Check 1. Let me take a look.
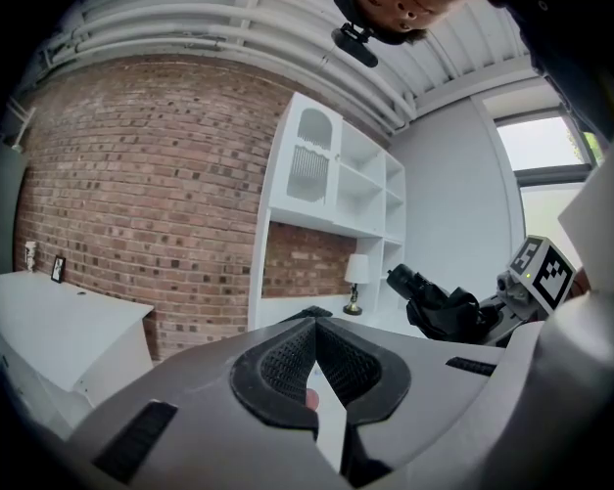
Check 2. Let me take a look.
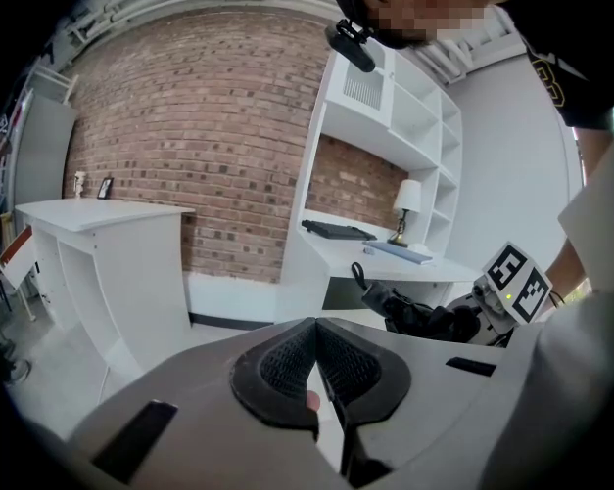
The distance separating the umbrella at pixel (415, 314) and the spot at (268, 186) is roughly 80.8 cm.
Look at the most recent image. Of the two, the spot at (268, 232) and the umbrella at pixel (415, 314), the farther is the spot at (268, 232).
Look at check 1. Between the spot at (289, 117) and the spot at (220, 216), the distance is 59.4 cm.
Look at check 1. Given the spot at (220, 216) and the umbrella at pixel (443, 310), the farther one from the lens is the spot at (220, 216).
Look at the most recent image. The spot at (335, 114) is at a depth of 49.2 cm.
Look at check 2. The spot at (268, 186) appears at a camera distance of 75.9 cm.
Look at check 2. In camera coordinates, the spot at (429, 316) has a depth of 13.6 cm.
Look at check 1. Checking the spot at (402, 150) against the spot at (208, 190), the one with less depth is the spot at (208, 190).
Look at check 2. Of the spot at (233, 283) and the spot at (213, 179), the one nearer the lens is the spot at (213, 179).
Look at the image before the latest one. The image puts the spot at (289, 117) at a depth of 54.9 cm.
